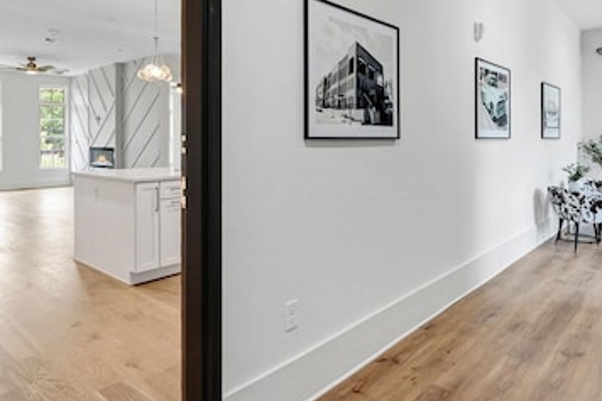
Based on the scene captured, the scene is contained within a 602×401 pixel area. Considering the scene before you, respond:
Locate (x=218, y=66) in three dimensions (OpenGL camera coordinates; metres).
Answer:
(-0.32, 0.51, -1.69)

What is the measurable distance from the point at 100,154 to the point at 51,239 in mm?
6166

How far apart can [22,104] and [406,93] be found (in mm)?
10913

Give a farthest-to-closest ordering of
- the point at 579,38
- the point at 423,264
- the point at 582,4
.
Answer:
the point at 579,38 → the point at 582,4 → the point at 423,264

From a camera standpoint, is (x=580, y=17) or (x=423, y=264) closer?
(x=423, y=264)

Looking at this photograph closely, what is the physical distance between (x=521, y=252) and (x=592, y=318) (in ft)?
5.09

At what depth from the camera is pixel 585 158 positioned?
25.1 ft

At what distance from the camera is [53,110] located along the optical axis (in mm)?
11397

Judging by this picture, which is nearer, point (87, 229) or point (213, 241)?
point (213, 241)

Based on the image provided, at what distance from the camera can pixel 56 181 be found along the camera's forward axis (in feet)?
37.8

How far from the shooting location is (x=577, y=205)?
17.9 feet

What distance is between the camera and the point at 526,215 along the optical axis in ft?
16.7

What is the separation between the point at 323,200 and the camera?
231 centimetres

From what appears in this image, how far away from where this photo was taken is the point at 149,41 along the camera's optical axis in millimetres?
7624

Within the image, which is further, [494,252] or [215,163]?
[494,252]

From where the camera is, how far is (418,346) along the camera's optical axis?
292 centimetres

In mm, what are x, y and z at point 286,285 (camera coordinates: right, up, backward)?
(-77, -367, -2137)

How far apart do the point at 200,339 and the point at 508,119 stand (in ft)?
12.2

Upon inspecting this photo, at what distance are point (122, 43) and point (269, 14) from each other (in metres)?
6.82

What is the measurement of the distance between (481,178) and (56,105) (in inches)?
440

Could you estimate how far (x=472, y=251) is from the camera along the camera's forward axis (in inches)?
155

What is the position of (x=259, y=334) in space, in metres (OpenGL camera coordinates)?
(-0.19, -0.55, -2.02)

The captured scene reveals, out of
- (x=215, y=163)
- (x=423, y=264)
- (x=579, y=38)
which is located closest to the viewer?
(x=215, y=163)
